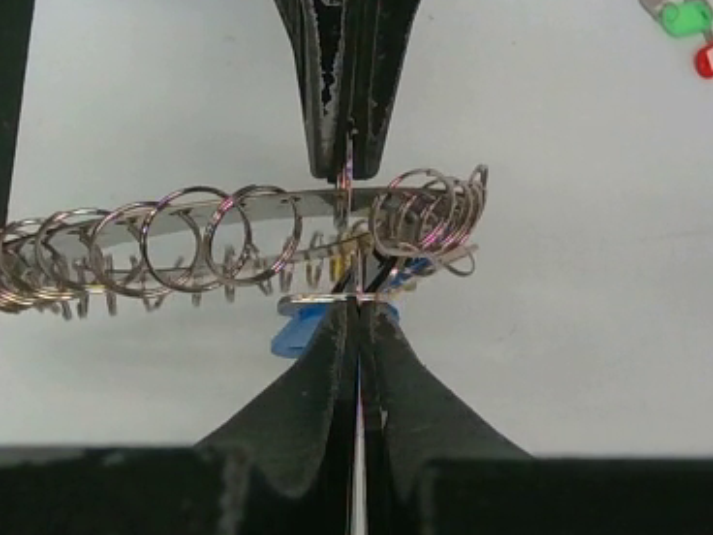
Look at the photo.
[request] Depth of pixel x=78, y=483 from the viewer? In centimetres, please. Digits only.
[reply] 3.5
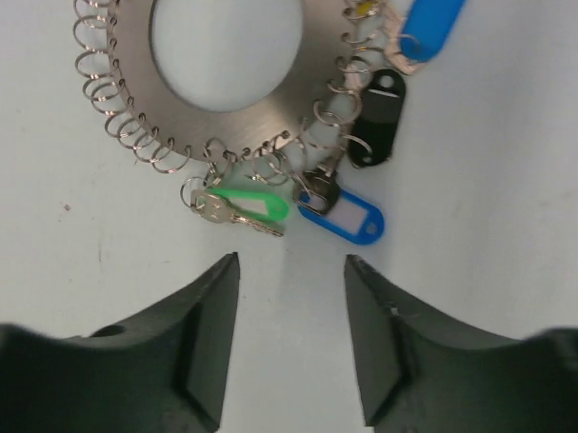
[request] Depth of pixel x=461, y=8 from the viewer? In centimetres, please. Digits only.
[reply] 17.2
